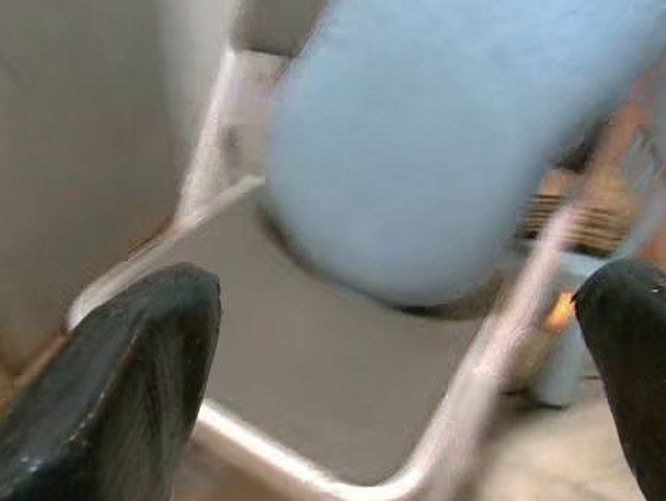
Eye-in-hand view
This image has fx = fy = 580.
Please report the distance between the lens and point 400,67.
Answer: About 510 mm
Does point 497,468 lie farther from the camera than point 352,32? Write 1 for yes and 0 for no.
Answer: 1
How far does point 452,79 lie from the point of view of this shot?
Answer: About 487 mm
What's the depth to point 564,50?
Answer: About 441 mm
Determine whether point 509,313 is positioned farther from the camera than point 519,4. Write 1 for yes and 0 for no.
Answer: 1
